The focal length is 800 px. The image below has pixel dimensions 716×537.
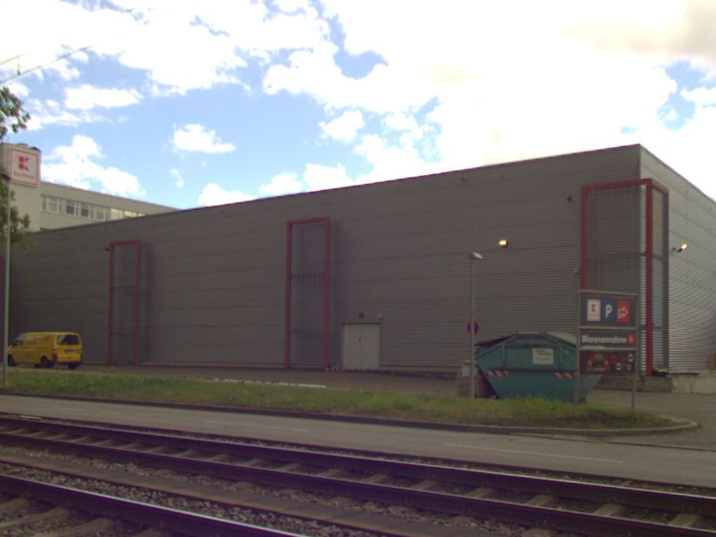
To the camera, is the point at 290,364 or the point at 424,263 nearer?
the point at 424,263

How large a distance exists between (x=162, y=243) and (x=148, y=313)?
4.27 metres

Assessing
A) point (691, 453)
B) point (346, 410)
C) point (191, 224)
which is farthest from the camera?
point (191, 224)

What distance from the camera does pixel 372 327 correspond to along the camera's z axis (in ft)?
129

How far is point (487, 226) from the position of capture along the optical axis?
118 ft

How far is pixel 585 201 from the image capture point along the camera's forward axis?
3342 cm

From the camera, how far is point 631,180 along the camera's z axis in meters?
32.9

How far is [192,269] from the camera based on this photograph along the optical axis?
152 ft

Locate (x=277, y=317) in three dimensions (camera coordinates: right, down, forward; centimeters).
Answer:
(-434, 257, 4266)

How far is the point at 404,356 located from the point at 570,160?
36.8 ft

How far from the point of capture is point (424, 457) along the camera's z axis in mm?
11254

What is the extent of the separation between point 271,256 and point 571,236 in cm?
1611

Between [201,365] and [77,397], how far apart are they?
753 inches

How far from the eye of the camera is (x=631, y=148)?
3305 centimetres

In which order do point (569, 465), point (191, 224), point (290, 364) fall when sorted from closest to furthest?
point (569, 465) → point (290, 364) → point (191, 224)

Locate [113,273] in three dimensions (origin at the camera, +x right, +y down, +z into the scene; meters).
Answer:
(-15.47, 0.30, 49.76)

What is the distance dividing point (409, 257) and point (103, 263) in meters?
22.9

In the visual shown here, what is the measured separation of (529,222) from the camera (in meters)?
35.1

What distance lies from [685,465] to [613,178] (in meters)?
23.1

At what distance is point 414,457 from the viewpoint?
11298 mm

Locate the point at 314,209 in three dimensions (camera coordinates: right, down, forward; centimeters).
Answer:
(-229, -295, 4156)

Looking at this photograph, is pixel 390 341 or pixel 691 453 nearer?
pixel 691 453

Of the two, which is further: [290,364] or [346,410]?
[290,364]
